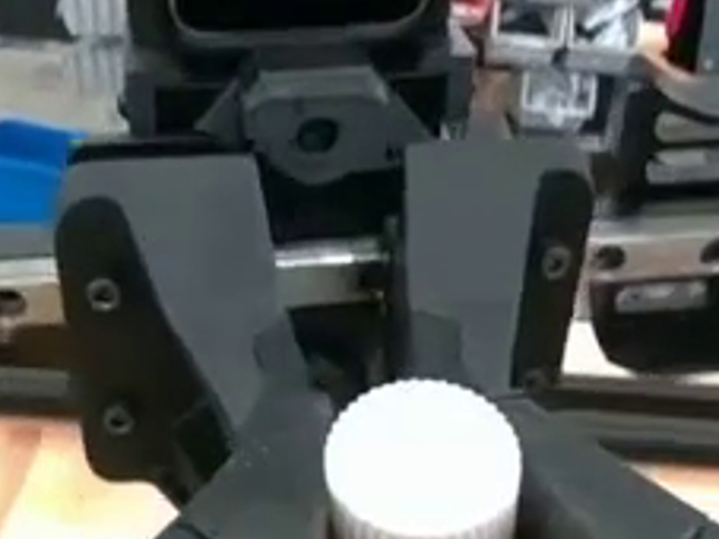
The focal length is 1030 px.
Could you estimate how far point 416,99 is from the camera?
0.183 meters

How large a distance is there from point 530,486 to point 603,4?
2144 mm

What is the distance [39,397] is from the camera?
58.8 cm

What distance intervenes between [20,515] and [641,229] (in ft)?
1.366

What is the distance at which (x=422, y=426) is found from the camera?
86 millimetres

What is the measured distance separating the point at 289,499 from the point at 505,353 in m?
0.071

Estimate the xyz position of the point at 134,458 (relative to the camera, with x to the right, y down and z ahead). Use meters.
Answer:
(-0.037, 0.031, 0.165)

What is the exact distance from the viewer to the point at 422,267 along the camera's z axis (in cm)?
14.7

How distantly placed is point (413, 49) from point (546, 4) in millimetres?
2019

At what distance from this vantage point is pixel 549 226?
0.156 meters

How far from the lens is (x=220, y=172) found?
149 mm

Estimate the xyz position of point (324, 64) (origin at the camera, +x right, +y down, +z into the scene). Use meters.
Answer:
(-0.006, -0.036, 0.181)

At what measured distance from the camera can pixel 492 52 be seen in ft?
7.002

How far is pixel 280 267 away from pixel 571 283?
4.6 cm

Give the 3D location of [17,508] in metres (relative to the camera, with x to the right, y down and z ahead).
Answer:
(-0.175, 0.122, 0.515)

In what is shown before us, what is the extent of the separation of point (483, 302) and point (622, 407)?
1.743ft

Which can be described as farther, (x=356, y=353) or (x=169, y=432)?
(x=356, y=353)

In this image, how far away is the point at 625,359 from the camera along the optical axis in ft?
0.662

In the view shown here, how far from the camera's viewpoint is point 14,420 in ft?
1.917
